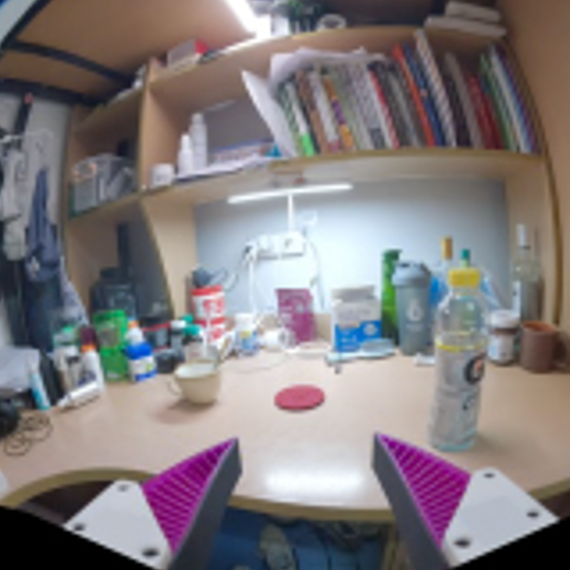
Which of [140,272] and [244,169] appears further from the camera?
[140,272]

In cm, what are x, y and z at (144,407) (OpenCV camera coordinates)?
(-28.7, 23.7, 54.3)

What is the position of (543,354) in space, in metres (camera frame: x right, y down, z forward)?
(0.550, 0.131, 0.478)

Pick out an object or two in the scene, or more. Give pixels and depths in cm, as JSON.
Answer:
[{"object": "cup", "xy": [197, 379], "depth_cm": 52.7}, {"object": "small red disc", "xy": [301, 393], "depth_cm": 56.3}, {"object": "wooden desk", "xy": [333, 450], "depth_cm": 38.0}, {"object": "bottle", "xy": [461, 354], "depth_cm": 32.2}]

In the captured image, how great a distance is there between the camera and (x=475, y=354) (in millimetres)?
316

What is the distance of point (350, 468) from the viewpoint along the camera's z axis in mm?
337

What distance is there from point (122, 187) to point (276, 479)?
35.38 inches

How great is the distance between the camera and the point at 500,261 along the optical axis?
85.0cm

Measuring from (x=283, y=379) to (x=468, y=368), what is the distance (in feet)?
1.368

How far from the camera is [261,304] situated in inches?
42.44

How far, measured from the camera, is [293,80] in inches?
26.13

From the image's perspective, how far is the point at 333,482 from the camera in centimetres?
31.4

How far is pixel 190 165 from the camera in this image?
29.13 inches

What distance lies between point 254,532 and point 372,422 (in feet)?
2.998

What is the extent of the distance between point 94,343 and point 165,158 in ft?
1.822

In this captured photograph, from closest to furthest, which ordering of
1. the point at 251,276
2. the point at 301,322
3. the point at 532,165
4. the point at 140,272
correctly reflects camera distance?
the point at 532,165, the point at 301,322, the point at 251,276, the point at 140,272

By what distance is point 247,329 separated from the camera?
81.3cm

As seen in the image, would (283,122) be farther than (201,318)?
No
